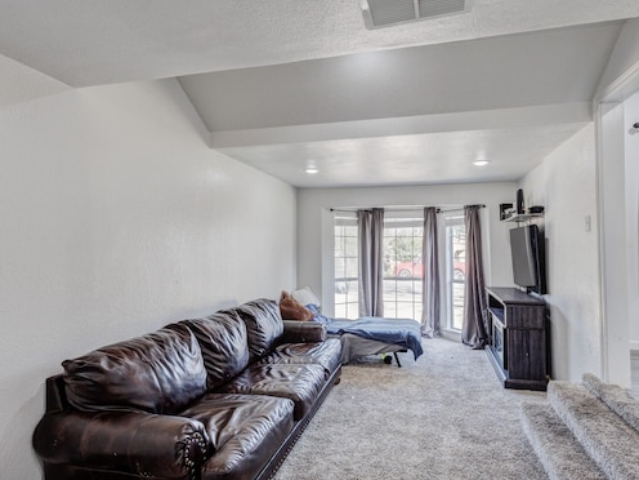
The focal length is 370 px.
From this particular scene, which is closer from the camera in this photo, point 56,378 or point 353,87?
point 56,378

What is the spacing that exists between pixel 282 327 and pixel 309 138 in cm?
188

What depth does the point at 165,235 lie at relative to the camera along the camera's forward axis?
289 cm

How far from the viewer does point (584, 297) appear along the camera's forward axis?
2.84 metres

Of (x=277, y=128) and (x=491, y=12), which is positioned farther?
(x=277, y=128)

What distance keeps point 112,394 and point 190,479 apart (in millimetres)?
600

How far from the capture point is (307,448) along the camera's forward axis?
2543mm

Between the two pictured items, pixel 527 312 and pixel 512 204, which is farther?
pixel 512 204

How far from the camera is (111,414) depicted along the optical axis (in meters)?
1.86

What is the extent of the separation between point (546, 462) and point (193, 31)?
2.79 m

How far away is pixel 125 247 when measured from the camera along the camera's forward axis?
8.21ft

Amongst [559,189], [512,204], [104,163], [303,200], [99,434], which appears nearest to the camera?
[99,434]

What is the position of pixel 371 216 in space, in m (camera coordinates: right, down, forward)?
(0.83, -0.37, 5.83)

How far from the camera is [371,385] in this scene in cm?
369

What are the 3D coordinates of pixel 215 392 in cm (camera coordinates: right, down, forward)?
(-70, 104, 259)

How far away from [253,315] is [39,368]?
169 centimetres

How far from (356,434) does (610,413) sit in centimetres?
160

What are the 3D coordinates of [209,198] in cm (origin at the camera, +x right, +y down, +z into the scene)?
(-99, -38, 347)

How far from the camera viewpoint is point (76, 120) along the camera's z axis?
2.17 metres

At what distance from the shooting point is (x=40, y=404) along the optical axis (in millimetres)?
1955

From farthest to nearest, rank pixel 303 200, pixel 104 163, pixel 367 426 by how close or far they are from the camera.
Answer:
1. pixel 303 200
2. pixel 367 426
3. pixel 104 163

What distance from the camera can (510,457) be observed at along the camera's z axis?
92.2 inches

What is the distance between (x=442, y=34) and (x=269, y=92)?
71.4 inches
